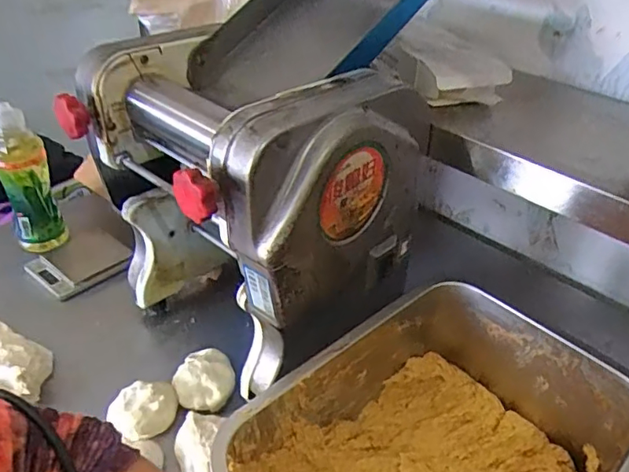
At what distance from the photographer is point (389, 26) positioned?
22.33 inches

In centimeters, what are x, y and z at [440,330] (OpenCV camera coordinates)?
(15.1, 11.3, 64.2)

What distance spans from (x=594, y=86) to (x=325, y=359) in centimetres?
55.2

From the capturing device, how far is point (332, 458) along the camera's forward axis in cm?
52.5

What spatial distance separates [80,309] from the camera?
0.770 metres

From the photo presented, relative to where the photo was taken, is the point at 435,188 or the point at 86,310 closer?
the point at 86,310

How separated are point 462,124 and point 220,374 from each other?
16.11 inches

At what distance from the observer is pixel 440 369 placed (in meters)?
0.634

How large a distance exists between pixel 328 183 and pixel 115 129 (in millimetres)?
257

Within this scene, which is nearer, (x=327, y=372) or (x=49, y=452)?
(x=49, y=452)

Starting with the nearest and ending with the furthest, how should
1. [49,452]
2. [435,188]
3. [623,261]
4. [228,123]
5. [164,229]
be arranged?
[49,452] → [228,123] → [164,229] → [623,261] → [435,188]

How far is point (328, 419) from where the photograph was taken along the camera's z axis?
55.1 cm

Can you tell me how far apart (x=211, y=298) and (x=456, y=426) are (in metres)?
0.391

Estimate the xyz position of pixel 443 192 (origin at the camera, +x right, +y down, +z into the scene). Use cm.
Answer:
(23.5, -7.9, 97.1)

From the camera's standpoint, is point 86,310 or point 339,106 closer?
point 339,106

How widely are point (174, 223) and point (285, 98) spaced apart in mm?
297

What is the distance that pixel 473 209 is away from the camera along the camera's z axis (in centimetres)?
95.2

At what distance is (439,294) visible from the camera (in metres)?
0.603

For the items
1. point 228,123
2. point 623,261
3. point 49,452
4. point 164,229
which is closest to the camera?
point 49,452

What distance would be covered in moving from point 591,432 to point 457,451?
140 mm

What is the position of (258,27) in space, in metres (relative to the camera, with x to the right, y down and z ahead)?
(-0.067, -0.250, 0.653)

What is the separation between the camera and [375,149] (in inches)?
19.69

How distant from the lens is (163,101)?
55.2 centimetres
